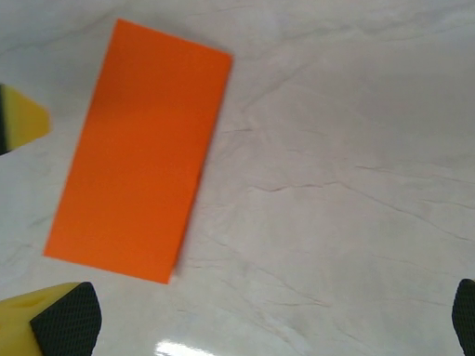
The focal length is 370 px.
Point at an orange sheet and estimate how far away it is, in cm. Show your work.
Location: (124, 211)
Endpoints: (106, 269), (178, 38)
Apparent span = √((178 - 106)² + (269 - 38)²) = 242 px
Actual span ≈ 19.0 cm
Depth = focal length × actual span / apparent span = 370 × 19.0 / 242 = 29.0 cm
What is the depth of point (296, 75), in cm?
28.8
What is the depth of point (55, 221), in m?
0.271
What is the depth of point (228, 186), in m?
0.289
